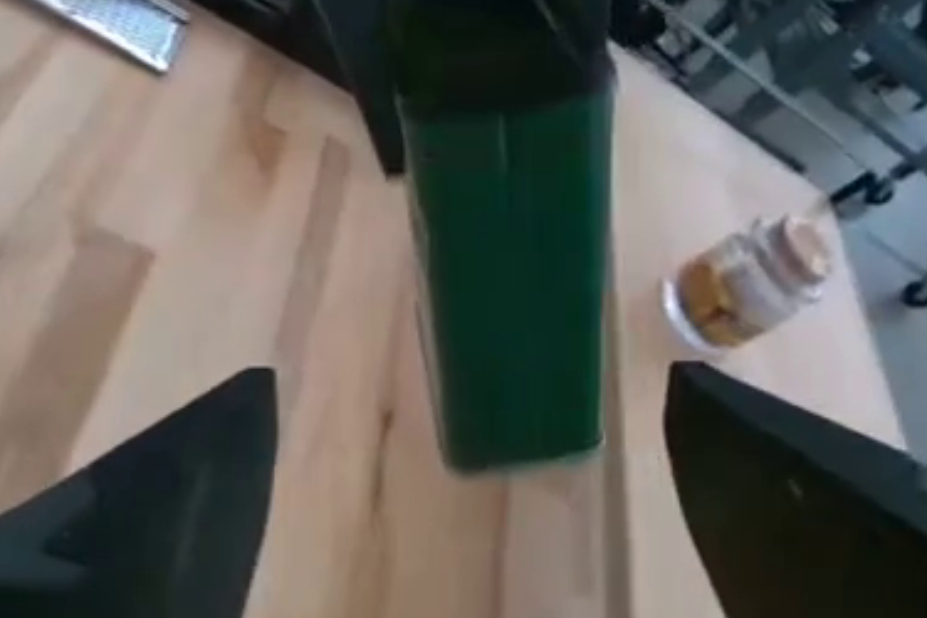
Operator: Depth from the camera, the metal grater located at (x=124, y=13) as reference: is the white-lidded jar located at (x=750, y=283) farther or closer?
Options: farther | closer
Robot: closer
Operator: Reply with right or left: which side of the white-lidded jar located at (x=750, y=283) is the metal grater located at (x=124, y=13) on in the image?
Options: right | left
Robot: left
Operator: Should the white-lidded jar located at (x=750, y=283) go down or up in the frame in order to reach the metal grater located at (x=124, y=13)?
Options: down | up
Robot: up
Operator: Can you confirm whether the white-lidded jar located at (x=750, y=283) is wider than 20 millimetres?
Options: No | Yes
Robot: Yes
